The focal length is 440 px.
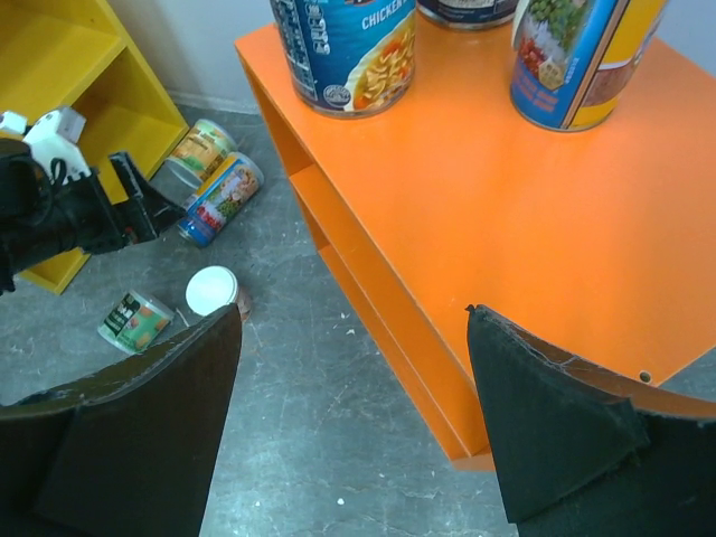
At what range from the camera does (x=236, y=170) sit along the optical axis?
63.5 centimetres

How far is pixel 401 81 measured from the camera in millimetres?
276

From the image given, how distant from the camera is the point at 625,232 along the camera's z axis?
234mm

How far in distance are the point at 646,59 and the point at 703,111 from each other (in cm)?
5.1

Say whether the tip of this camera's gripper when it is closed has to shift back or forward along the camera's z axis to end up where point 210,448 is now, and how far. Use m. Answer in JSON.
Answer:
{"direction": "back", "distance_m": 0.030}

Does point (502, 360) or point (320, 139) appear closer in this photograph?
point (502, 360)

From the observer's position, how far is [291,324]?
59.7 centimetres

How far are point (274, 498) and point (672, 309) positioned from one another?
1.514 feet

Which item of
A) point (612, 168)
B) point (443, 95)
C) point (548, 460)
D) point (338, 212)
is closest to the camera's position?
point (548, 460)

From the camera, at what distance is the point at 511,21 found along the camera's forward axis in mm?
307

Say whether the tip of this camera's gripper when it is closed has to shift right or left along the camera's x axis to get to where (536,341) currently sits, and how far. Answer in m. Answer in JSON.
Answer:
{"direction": "right", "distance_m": 0.047}

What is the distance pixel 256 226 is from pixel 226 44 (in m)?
0.28

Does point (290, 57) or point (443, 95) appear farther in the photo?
point (443, 95)

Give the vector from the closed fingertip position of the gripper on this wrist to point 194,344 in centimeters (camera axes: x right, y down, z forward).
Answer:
(-3.9, 0.2, -4.1)

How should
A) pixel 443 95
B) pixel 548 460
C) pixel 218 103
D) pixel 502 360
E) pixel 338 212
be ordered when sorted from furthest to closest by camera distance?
1. pixel 218 103
2. pixel 338 212
3. pixel 443 95
4. pixel 502 360
5. pixel 548 460

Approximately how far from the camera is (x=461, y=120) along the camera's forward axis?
0.28 m

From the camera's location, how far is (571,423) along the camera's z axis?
7.8 centimetres

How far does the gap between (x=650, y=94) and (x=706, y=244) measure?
10.6 centimetres

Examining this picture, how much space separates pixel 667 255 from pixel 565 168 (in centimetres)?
7.2

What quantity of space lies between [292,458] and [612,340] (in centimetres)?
42.1

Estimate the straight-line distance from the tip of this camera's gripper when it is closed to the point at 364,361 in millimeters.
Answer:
429

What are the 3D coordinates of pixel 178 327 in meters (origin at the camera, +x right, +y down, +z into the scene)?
(-0.252, 0.081, 0.612)

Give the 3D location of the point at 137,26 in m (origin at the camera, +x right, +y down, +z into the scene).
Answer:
(-0.343, -0.379, 0.672)

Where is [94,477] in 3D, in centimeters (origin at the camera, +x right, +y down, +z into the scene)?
(-4.1, 3.2, 6.7)

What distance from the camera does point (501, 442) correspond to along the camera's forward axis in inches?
4.53

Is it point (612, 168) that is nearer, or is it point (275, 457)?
point (612, 168)

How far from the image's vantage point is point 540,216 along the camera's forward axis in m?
0.24
